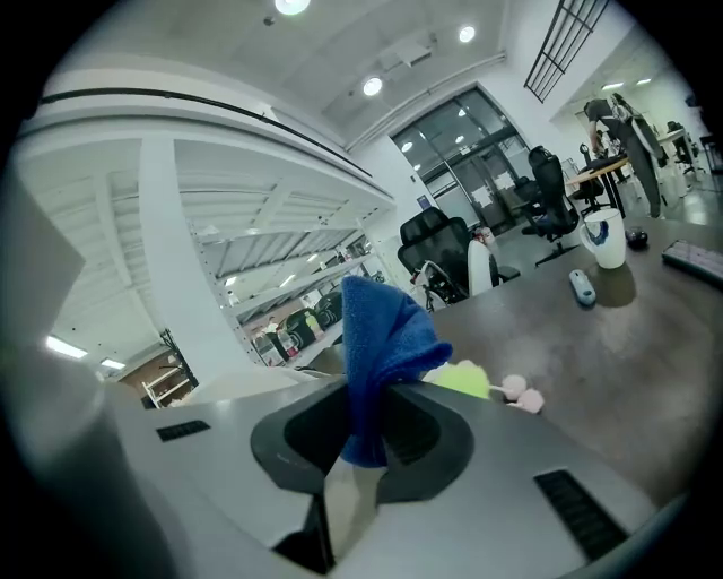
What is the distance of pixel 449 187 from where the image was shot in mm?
4293

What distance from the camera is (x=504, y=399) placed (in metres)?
0.138

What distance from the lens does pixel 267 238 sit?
1.130 m

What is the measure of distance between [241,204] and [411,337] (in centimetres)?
264.6

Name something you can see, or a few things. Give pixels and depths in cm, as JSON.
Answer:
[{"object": "cloth", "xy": [377, 335], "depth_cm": 9.3}]

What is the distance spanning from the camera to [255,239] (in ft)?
3.396

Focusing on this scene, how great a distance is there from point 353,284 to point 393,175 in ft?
18.907

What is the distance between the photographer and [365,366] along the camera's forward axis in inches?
3.45

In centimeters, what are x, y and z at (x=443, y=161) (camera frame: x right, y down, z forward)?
(231.4, -383.2, 407.1)

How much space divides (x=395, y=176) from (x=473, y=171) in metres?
2.323

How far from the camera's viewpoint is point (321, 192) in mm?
2753

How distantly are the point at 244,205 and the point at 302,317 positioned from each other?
189.7cm

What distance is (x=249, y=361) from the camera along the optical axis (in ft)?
1.952

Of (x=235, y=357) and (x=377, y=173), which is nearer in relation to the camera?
(x=235, y=357)

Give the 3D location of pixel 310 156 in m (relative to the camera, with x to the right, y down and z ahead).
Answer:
(-0.703, -1.709, 1.791)

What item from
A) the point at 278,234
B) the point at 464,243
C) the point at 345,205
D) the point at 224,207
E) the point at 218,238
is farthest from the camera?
the point at 345,205

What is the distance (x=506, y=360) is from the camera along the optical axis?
0.621 ft

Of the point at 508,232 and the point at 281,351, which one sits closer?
the point at 281,351
